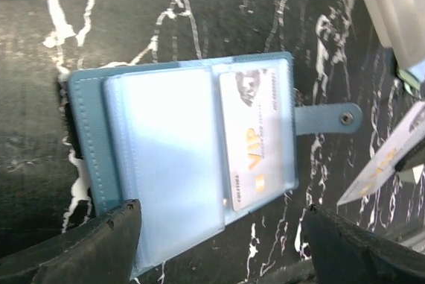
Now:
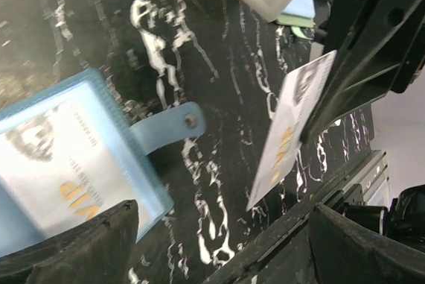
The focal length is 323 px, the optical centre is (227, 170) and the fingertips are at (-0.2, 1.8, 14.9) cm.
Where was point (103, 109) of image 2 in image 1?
[286, 86]
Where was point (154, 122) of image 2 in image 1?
[311, 111]
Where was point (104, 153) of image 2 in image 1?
[277, 119]
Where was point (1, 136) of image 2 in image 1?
[233, 73]
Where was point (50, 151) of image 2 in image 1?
[252, 100]
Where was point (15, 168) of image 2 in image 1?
[231, 100]
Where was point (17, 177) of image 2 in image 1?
[229, 108]
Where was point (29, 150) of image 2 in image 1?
[243, 91]
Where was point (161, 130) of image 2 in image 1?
[315, 119]
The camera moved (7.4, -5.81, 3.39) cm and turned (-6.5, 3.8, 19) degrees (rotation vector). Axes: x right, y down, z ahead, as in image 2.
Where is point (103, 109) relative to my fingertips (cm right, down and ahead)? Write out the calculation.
Match in image 1: (286, 86)
Lens distortion: small
With the camera's turn undone = (286, 86) rotated by (6.5, -3.8, -19) degrees = (229, 35)
Disparity in x = 229 - 103 = 126 px
Pixels from centre = 229 - 227 = 2 px
Depth = (focal length * move right - pixels from centre * move ahead) / disparity = (323 * 7.4 - 2 * 3.39) / 126 = (2390.2 - 6.78) / 126 = 2383.42 / 126 = 18.9 cm
Right of the camera = (x - centre x) * depth / focal length = (103 - 227) * 18.9 / 323 = -7.3 cm
Down from the camera = (y - centre y) * depth / focal length = (109 - 170) * 18.9 / 323 = -3.6 cm
Offset = (right, down, depth) - fingertips = (-7.3, -3.6, 18.9) - (-0.2, 1.8, 14.9) = (-7.1, -5.4, 4.0) cm
Would the fingertips close on that exact spot? no
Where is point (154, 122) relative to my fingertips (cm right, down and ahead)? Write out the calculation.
Match in image 1: (311, 111)
Lens distortion: small
With the camera's turn undone = (311, 111) rotated by (6.5, -3.8, -19) degrees = (261, 52)
Disparity in x = 261 - 154 = 107 px
Pixels from centre = 261 - 227 = 34 px
Depth = (focal length * move right - pixels from centre * move ahead) / disparity = (323 * 7.4 - 34 * 3.39) / 107 = (2390.2 - 115.26) / 107 = 2274.94 / 107 = 21.3 cm
Right of the camera = (x - centre x) * depth / focal length = (154 - 227) * 21.3 / 323 = -4.8 cm
Down from the camera = (y - centre y) * depth / focal length = (122 - 170) * 21.3 / 323 = -3.2 cm
Offset = (right, down, depth) - fingertips = (-4.8, -3.2, 21.3) - (-0.2, 1.8, 14.9) = (-4.6, -5.0, 6.4) cm
Would the fingertips close on that exact spot? no
